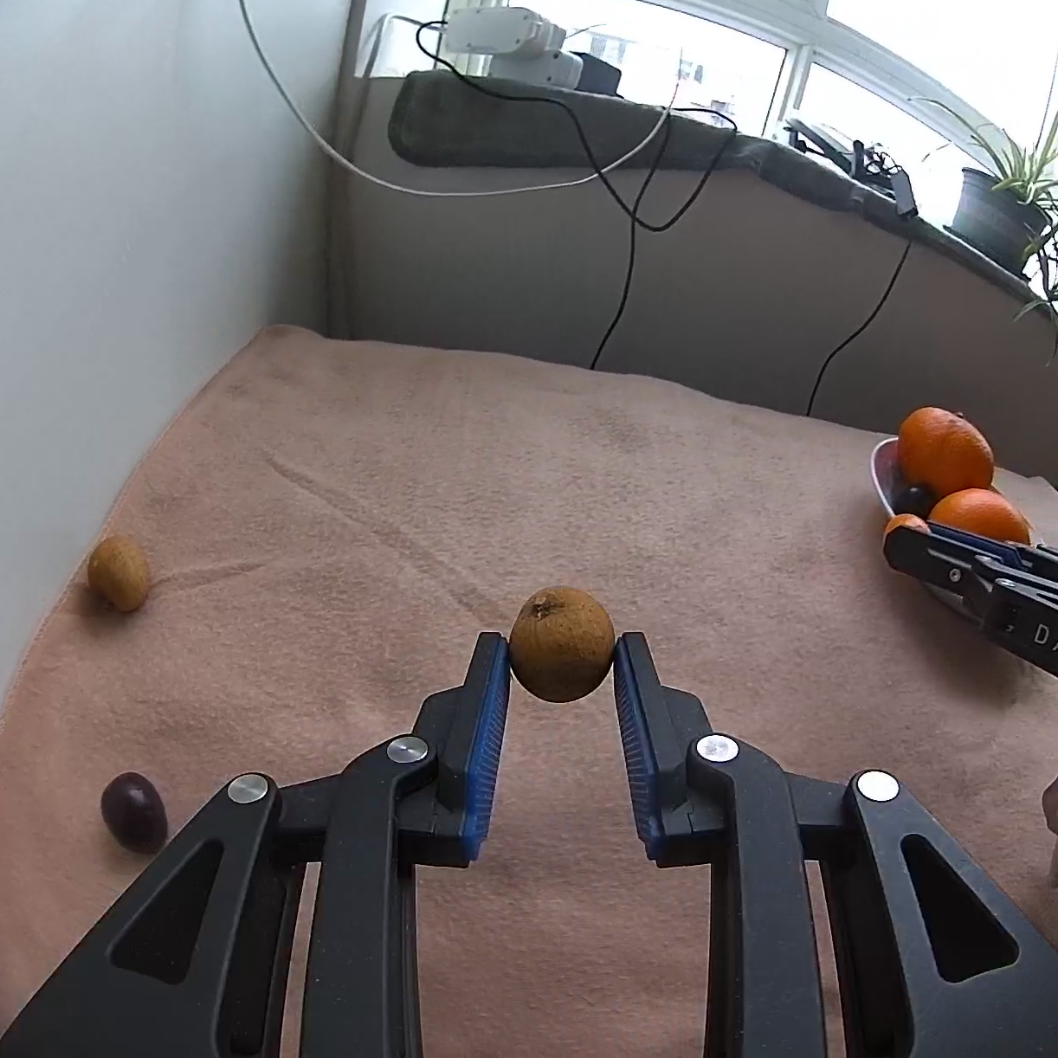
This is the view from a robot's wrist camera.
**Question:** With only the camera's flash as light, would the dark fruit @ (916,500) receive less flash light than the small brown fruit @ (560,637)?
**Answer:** Yes.

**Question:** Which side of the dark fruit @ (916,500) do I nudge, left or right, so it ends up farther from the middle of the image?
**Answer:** Left.

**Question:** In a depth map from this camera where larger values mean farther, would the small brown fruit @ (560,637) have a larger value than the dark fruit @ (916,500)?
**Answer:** No.

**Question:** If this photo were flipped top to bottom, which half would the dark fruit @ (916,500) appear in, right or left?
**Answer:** Right.

